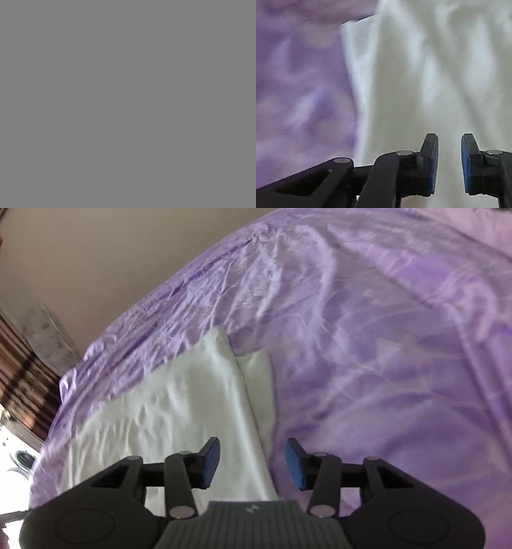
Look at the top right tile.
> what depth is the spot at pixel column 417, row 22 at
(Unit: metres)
About 0.290m
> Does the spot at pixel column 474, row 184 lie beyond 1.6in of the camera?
Yes
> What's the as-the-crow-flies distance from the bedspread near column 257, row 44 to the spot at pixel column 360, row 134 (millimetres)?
About 135mm
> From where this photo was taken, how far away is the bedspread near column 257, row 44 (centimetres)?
About 26.1cm
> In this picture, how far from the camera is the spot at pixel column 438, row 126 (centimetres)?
About 23.8cm
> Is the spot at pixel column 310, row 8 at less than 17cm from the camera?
No
